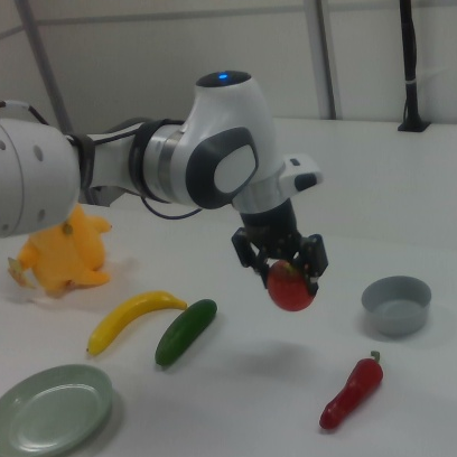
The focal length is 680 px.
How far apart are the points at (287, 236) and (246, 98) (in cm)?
21.9
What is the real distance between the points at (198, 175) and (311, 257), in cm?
24.2
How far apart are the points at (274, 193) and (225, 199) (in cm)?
9.7
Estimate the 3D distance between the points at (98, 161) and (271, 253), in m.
0.295
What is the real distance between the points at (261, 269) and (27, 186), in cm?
47.9
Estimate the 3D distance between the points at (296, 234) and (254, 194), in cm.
10.4
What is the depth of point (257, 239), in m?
0.948
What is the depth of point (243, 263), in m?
1.037
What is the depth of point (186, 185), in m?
0.784
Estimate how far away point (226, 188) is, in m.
0.807
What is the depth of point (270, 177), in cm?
88.4
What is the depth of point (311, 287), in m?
1.015
